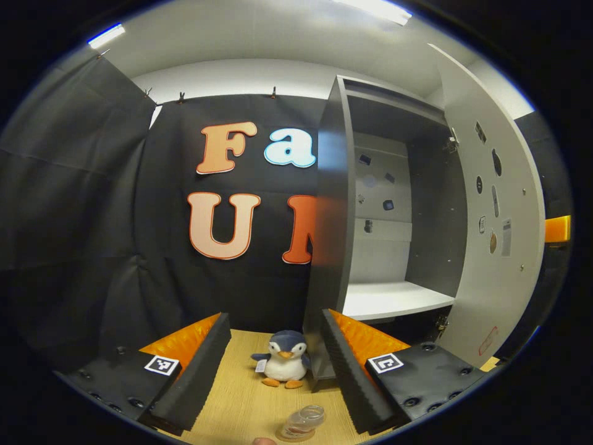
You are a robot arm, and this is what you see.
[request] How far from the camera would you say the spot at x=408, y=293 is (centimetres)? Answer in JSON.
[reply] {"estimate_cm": 46.3}
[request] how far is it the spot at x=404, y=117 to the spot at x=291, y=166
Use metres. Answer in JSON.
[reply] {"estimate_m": 0.515}
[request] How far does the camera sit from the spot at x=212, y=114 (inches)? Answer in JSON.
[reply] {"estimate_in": 32.0}
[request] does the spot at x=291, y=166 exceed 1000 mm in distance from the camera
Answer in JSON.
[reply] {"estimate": false}
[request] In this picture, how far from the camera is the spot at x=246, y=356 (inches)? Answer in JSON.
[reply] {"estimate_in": 21.2}
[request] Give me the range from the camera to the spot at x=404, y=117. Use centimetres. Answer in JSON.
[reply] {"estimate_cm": 45.4}
